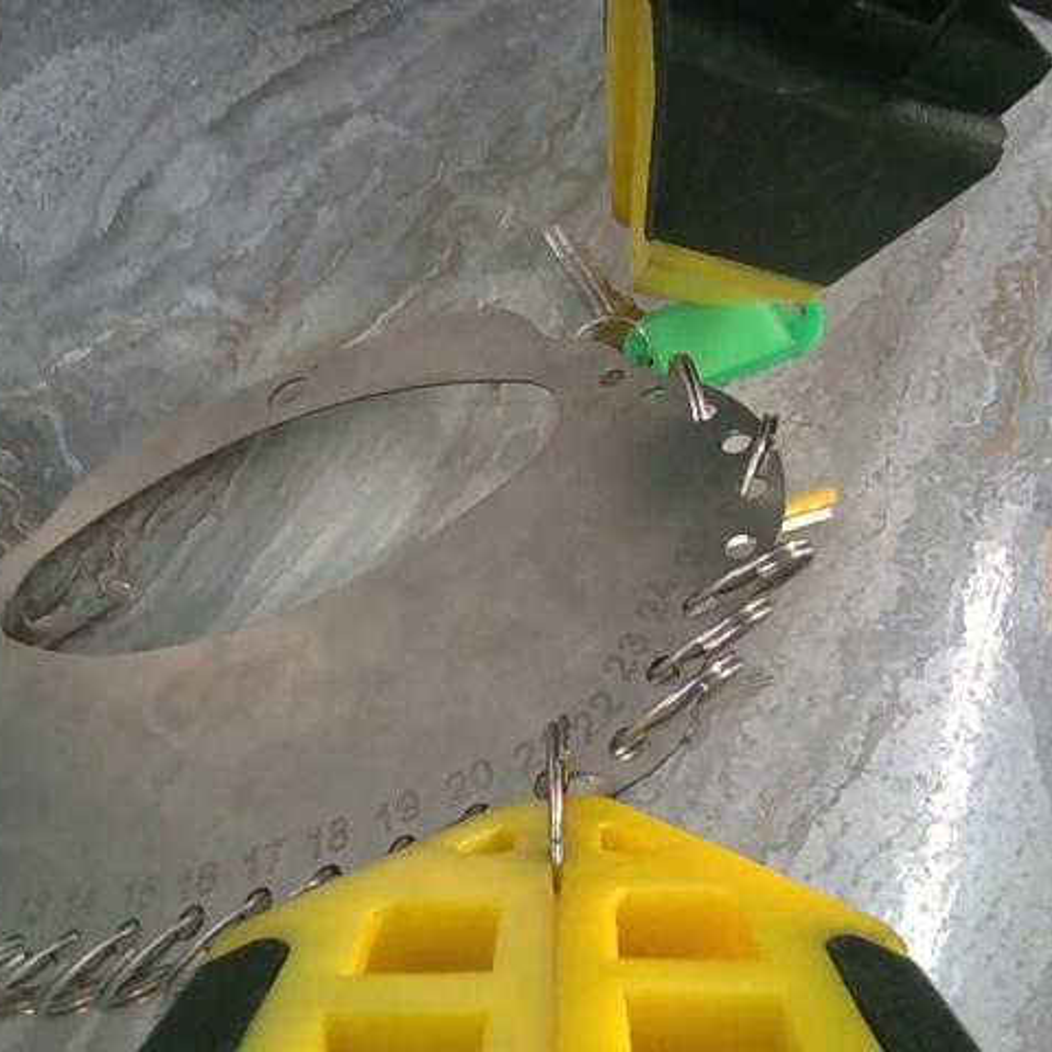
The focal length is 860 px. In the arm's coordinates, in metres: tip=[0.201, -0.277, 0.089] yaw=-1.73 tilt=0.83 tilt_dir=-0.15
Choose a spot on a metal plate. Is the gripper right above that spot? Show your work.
Metal plate: at (33, 794)
Going straight down, the gripper lands at: (556, 861)
Offset right in the picture ≈ -0.100 m
Offset up in the picture ≈ 0.011 m
Picture right, in the arm's axes = (cos(yaw), sin(yaw)) = (cos(-1.73), sin(-1.73)) = (-0.159, -0.987)
Picture up, in the arm's axes = (-sin(yaw), cos(yaw)) = (0.987, -0.159)
Move = offset right · picture right + offset up · picture up = -0.100 · (-0.159, -0.987) + 0.011 · (0.987, -0.159) = (0.027, 0.097) m
New position = tip + move = (0.201, -0.277) + (0.027, 0.097) = (0.228, -0.180) m
Distance to move = √(0.027² + 0.097²) = 0.101 m
Lined up (within 0.02 m)? 0.101 ≥ 0.02, so no
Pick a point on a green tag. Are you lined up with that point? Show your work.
Green tag: at (735, 340)
Going straight down, the gripper lands at: (556, 861)
Offset right in the picture ≈ 0.041 m
Offset up in the picture ≈ 0.110 m
Picture right, in the arm's axes = (cos(yaw), sin(yaw)) = (cos(-1.73), sin(-1.73)) = (-0.159, -0.987)
Picture up, in the arm's axes = (-sin(yaw), cos(yaw)) = (0.987, -0.159)
Move = offset right · picture right + offset up · picture up = 0.041 · (-0.159, -0.987) + 0.110 · (0.987, -0.159) = (0.102, -0.058) m
New position = tip + move = (0.201, -0.277) + (0.102, -0.058) = (0.303, -0.335) m
Distance to move = √(0.102² + (-0.058)²) = 0.117 m
Lined up (within 0.02 m)? 0.117 ≥ 0.02, so no
